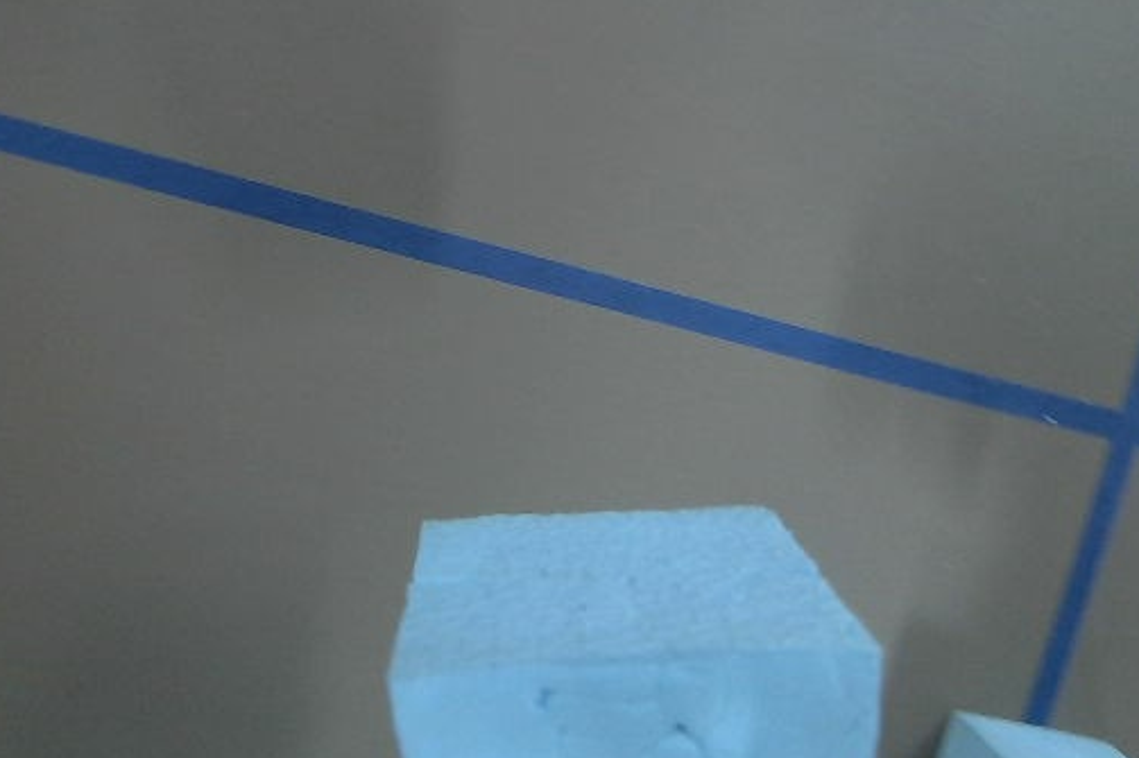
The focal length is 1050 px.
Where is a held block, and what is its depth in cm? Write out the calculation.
Location: (632, 650)
Edges: (395, 645), (879, 645)
Size in pixels = 879 - 395 = 484 px
Actual size ~ 4.5 cm
Distance = focal length * actual size / size in pixels = 1050 * 4.5 / 484 = 9.8 cm
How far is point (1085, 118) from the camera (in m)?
0.334
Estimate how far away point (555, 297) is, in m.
0.316
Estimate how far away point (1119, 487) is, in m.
0.347
